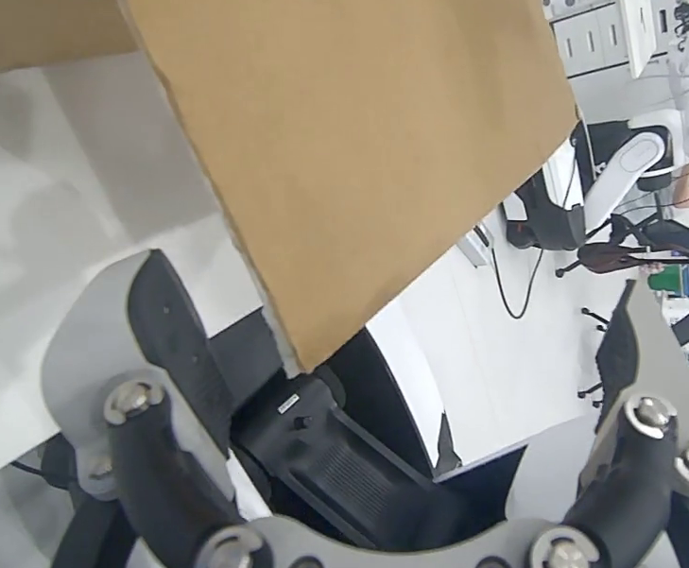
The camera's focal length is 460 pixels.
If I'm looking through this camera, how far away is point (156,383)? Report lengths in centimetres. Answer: 8.1 cm
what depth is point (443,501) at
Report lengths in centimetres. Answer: 70.8 cm
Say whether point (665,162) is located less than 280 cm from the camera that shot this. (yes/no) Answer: Yes
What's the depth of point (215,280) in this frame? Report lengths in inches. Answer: 11.3 in
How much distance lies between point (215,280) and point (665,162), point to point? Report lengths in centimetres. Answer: 199.9 cm
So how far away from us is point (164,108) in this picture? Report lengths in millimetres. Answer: 267 mm
